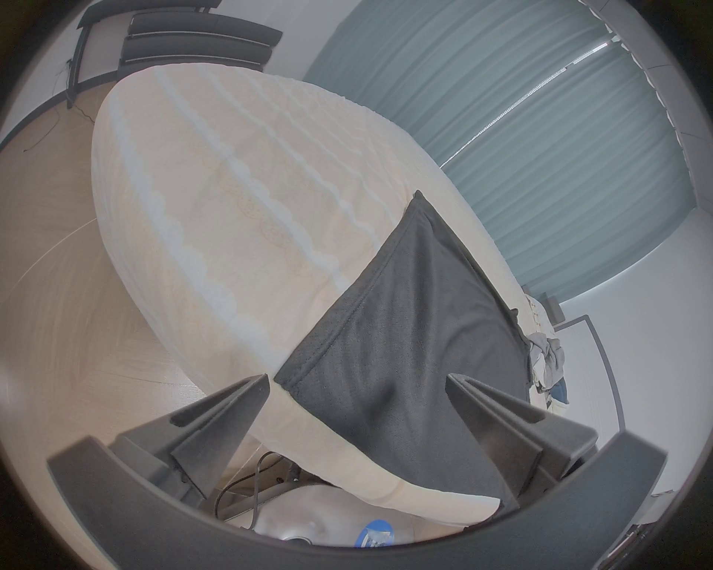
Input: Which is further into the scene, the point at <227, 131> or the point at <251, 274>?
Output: point at <227, 131>
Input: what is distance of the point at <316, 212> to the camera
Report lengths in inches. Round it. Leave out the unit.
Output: 7
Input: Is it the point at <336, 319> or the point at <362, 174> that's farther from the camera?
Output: point at <362, 174>
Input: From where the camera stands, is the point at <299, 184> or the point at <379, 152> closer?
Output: point at <299, 184>
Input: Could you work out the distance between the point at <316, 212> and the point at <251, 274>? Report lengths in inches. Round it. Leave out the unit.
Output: 3
